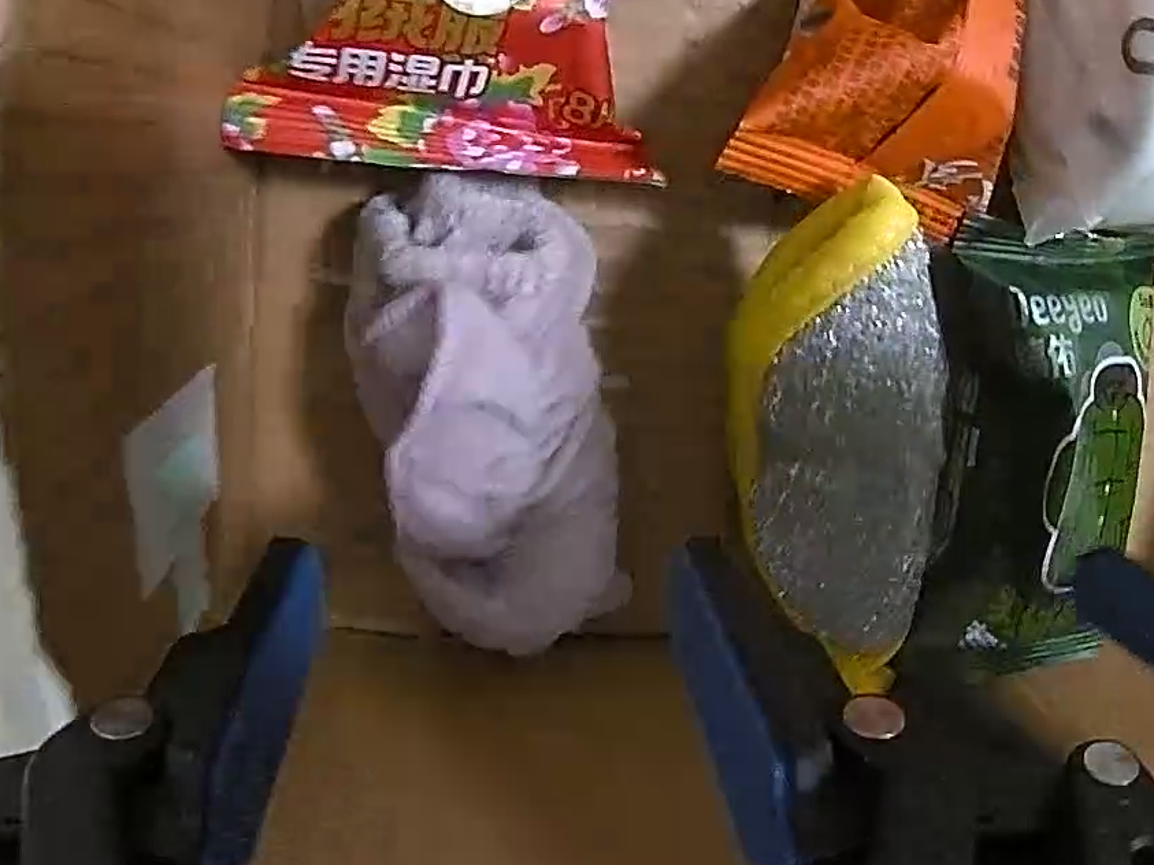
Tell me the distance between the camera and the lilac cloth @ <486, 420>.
141 mm.
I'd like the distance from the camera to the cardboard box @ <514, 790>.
153 mm.
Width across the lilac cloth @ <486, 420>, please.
44 mm.
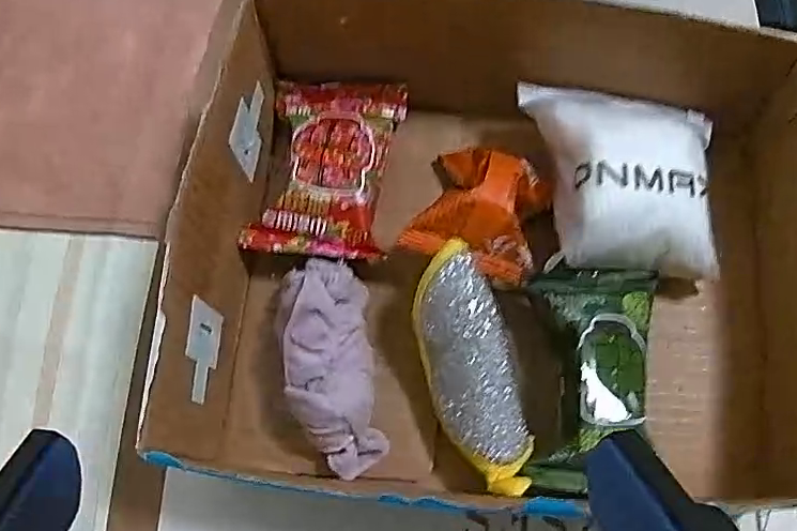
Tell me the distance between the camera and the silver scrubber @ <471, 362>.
308 mm.
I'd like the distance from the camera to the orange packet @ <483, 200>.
330 mm.
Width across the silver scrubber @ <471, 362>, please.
46 mm.
